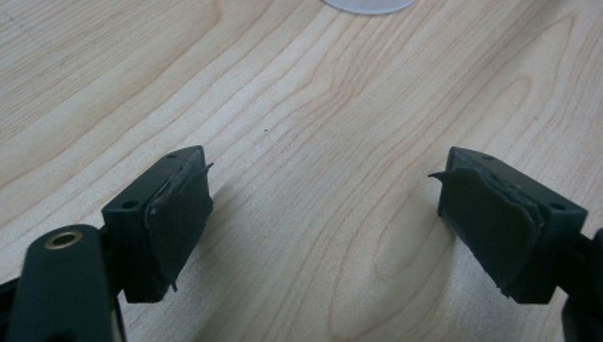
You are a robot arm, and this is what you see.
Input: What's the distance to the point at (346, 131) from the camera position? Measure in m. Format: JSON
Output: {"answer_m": 0.115}
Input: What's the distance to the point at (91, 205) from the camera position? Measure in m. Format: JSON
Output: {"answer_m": 0.102}
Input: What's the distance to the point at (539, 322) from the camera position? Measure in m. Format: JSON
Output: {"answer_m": 0.088}
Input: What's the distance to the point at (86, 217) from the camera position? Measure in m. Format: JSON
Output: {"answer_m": 0.101}
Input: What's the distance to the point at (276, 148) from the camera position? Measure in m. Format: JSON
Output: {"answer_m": 0.111}
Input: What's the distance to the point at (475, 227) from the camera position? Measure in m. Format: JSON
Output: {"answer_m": 0.077}
